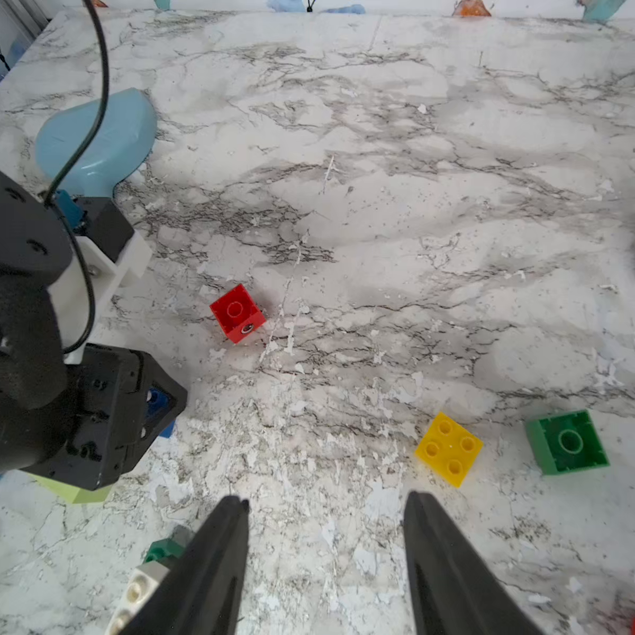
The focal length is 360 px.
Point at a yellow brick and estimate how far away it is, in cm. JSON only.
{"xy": [450, 449], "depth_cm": 22.8}
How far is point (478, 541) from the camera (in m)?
0.224
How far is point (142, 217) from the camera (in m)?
0.368
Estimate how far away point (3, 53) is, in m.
0.556
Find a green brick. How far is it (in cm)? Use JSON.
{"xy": [568, 440], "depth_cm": 22.2}
